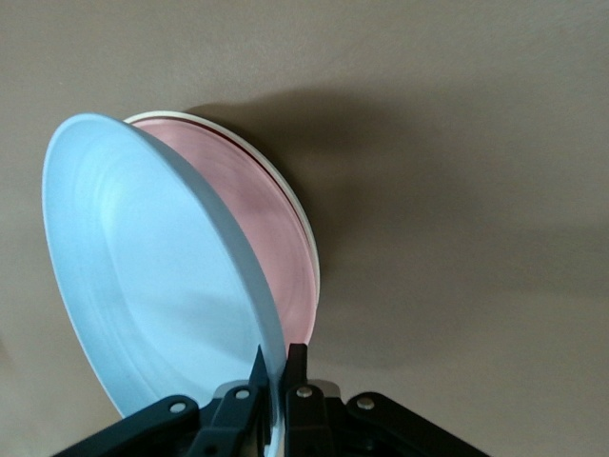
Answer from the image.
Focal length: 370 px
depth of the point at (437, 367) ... 247 mm
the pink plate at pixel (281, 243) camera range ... 238 mm
